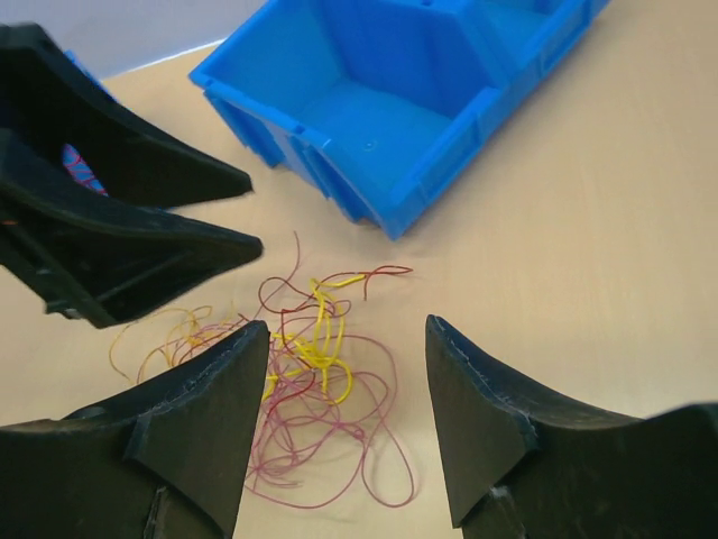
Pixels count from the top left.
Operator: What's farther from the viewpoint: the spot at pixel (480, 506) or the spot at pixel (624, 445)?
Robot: the spot at pixel (480, 506)
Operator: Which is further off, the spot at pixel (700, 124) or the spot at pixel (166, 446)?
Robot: the spot at pixel (700, 124)
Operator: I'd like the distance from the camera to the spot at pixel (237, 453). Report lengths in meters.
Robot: 0.112 meters
